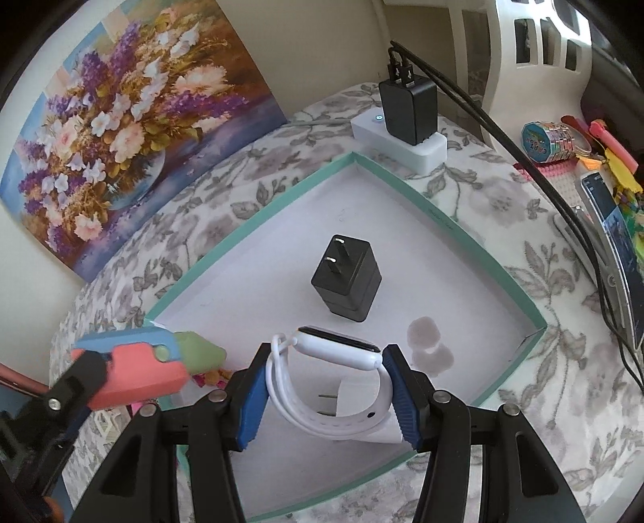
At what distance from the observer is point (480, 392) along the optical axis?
5.31 inches

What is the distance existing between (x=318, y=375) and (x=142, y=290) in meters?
0.296

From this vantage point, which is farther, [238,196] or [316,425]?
[238,196]

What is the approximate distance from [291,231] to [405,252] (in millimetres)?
111

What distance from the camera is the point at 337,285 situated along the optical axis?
14.4cm

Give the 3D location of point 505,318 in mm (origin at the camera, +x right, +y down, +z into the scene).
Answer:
(133, 26, 148)

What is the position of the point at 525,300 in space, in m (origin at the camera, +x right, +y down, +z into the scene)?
(0.135, 0.011, 0.127)

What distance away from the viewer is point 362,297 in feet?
0.530

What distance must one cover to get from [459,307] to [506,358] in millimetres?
54

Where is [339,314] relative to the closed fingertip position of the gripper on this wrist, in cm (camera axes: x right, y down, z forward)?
(0.9, -1.3, 5.6)

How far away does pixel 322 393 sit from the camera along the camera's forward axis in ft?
0.556

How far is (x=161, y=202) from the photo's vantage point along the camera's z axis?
0.365m

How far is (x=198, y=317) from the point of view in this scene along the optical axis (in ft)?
0.764

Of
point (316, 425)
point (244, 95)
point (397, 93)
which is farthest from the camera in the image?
point (244, 95)

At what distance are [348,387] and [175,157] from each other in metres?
0.423

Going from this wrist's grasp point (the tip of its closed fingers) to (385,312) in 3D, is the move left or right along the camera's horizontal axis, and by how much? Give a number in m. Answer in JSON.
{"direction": "right", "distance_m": 0.043}

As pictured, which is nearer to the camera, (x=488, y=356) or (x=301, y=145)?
(x=488, y=356)

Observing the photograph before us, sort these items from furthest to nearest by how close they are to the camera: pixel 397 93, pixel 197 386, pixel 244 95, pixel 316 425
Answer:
1. pixel 244 95
2. pixel 197 386
3. pixel 397 93
4. pixel 316 425

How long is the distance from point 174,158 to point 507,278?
46.9cm

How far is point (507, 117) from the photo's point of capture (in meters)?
0.188

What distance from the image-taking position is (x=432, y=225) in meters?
0.189

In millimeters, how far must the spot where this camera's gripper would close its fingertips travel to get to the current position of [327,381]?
56

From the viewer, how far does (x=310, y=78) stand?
34.9cm

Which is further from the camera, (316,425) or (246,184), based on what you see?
(246,184)

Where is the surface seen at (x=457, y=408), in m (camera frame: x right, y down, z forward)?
(0.043, 0.041, 0.066)

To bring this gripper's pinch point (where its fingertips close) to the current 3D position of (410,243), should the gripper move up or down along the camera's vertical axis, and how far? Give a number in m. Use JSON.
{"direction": "up", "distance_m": 0.070}

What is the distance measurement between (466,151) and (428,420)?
0.926 feet
